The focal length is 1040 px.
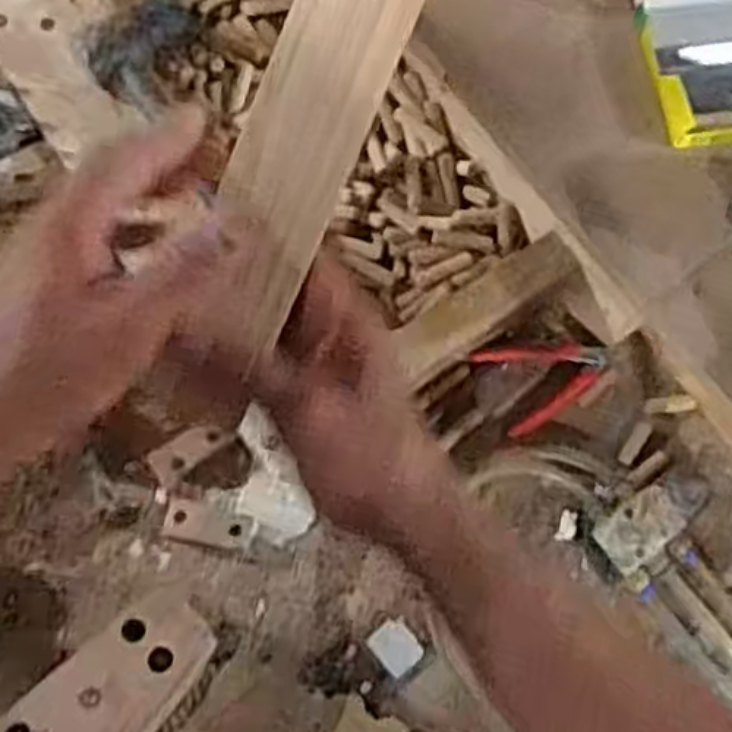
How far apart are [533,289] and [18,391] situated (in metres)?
0.471

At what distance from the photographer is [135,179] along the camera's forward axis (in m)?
0.450

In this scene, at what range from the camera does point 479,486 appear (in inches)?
32.60

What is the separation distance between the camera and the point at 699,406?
851 mm

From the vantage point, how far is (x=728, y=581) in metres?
0.810

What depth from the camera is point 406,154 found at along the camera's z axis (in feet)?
2.809

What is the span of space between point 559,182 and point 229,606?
39.9cm

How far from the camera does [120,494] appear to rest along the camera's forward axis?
0.814m

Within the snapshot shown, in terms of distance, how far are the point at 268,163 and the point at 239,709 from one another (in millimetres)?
455

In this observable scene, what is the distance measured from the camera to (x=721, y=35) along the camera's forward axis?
789 mm

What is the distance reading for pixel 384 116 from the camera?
2.828 feet

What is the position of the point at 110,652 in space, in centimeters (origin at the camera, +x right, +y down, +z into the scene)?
(-16.1, 18.0, 72.2)

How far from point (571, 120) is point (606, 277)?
0.411 ft

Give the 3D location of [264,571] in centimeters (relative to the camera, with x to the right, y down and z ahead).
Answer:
(-7.1, 14.7, 80.1)

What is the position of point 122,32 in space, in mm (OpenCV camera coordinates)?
(-189, -262, 816)

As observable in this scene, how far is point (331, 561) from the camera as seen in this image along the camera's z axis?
0.808 metres

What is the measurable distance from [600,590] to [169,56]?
54.2cm

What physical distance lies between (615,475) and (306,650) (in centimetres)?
26.5
